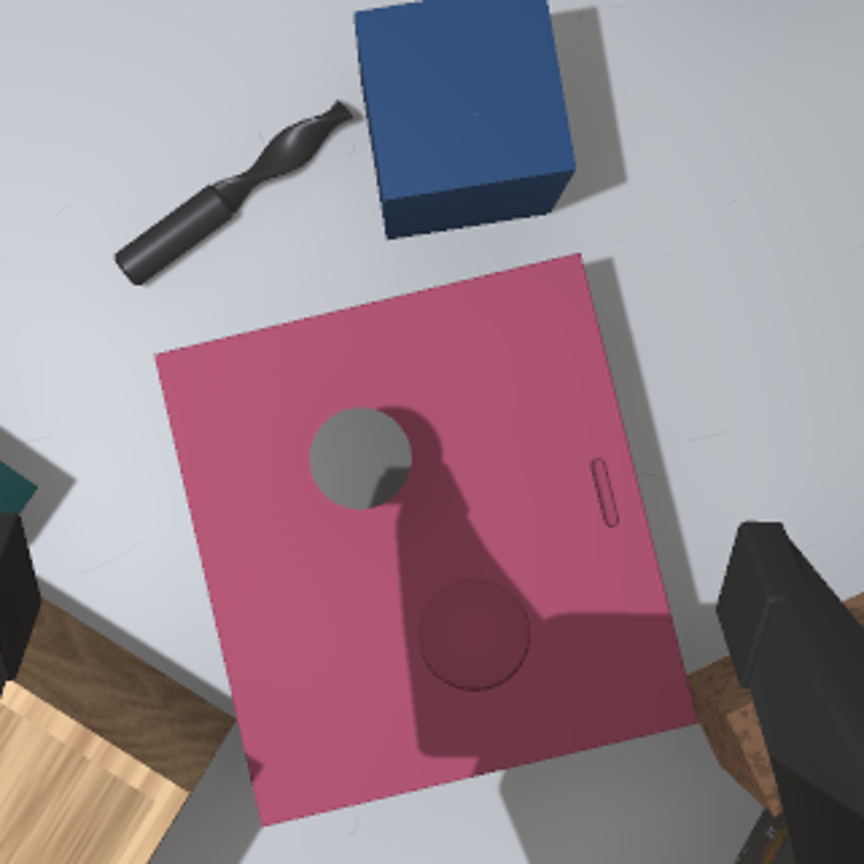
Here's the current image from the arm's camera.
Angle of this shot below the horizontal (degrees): 88
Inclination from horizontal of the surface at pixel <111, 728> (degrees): 89
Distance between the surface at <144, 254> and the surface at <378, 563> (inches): 5
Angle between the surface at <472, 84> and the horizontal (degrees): 0
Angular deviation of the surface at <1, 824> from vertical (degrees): 90
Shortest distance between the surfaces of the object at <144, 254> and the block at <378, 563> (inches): 1
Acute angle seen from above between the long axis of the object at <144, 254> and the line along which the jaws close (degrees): 37
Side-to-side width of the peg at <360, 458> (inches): 1
